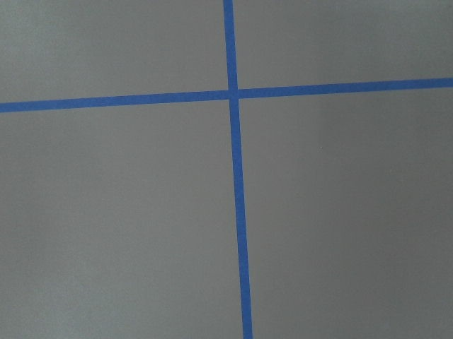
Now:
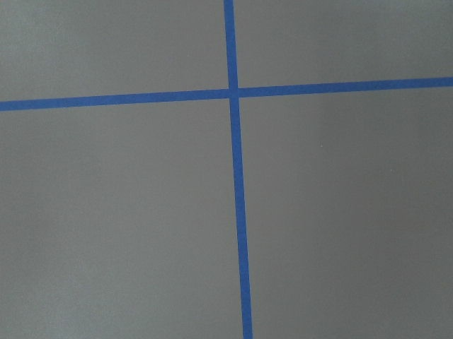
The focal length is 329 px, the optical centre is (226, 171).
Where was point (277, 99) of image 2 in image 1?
[277, 101]
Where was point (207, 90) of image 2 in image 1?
[206, 91]
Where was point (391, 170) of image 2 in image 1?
[391, 171]
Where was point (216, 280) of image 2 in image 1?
[216, 281]
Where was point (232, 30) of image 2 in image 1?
[232, 31]
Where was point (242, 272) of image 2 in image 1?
[242, 272]
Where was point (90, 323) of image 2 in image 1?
[91, 323]
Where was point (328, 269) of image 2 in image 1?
[327, 270]
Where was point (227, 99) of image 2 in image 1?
[227, 101]
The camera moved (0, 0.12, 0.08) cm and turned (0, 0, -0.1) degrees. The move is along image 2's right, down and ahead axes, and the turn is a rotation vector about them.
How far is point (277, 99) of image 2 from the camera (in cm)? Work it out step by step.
Same point in image 1: (277, 101)
Lens distortion: small
With the camera's turn undone = (277, 101) rotated by (0, 0, 0.1) degrees = (277, 101)
Parallax in y = 101 - 99 = 2 px, too small to triangulate
Depth by eye ~ 34.7 cm
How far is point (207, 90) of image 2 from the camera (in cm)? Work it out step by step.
Same point in image 1: (206, 91)
Lens distortion: small
With the camera's turn undone = (206, 91) rotated by (0, 0, 0.1) degrees = (206, 91)
Parallax in x = 206 - 207 = -1 px, too small to triangulate
Depth by eye ~ 34.6 cm
